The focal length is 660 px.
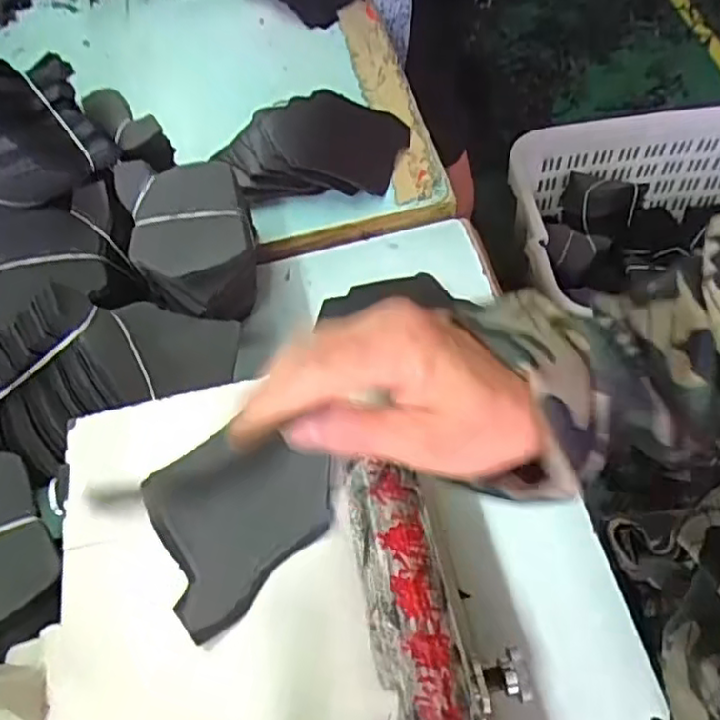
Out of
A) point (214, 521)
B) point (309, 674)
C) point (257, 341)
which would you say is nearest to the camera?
point (309, 674)

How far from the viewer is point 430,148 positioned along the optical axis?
0.715 m

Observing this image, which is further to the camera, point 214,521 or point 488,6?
point 488,6

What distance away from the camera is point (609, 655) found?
469mm

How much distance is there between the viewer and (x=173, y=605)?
36.7 centimetres

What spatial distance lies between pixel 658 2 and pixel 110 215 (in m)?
2.402

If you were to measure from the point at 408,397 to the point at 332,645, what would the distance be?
0.567 feet

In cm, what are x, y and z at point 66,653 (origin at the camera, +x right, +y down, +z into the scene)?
(-16.4, 16.4, 36.6)

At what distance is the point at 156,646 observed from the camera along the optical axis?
35.9cm

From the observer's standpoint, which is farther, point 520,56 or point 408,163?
point 520,56

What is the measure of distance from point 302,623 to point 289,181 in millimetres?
446

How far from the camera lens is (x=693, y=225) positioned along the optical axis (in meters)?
1.528

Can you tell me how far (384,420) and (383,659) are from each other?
15.8cm

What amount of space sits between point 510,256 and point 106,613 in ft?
4.281

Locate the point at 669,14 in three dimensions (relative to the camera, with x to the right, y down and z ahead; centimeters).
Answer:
(105.7, -118.0, 224.5)

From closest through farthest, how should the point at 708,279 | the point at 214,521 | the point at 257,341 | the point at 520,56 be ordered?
the point at 708,279, the point at 214,521, the point at 257,341, the point at 520,56

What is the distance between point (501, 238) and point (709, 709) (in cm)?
125.6

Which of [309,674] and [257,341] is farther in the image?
[257,341]

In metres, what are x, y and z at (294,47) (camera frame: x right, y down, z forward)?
(-0.079, -0.378, 0.793)

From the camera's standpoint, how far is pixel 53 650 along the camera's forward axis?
36.8 centimetres

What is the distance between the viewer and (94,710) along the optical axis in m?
0.347

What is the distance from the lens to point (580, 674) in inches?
18.28

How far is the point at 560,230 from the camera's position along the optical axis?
132.8cm
